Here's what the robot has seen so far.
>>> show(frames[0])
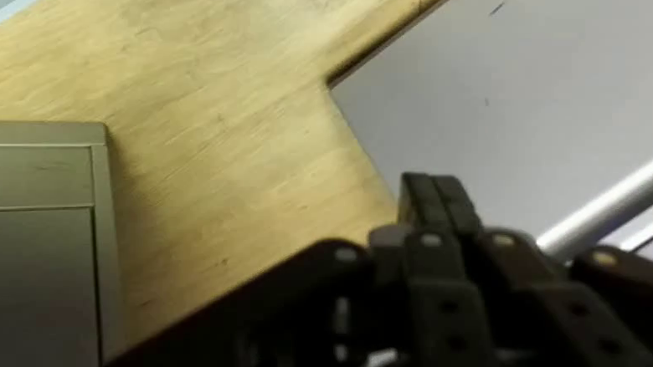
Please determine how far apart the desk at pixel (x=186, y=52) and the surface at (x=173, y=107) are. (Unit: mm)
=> ~58 millimeters
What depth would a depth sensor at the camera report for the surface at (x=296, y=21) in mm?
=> ~572 millimeters
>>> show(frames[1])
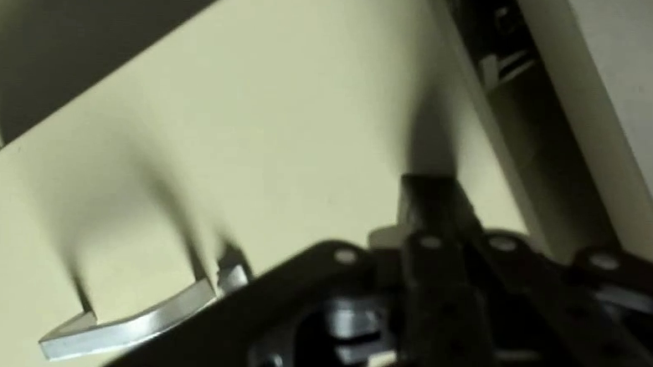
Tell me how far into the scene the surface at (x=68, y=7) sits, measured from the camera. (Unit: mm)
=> ~331 millimeters
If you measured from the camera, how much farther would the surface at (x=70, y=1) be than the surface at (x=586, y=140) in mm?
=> ~128 millimeters
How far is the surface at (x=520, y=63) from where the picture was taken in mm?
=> ~206 millimeters
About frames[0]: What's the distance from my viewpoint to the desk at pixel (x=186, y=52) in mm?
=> ~552 millimeters
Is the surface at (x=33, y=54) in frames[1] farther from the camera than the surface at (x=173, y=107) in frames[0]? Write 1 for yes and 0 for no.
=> 0
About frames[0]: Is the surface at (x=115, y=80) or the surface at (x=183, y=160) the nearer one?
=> the surface at (x=115, y=80)
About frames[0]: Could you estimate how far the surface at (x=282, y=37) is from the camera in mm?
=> ~578 millimeters
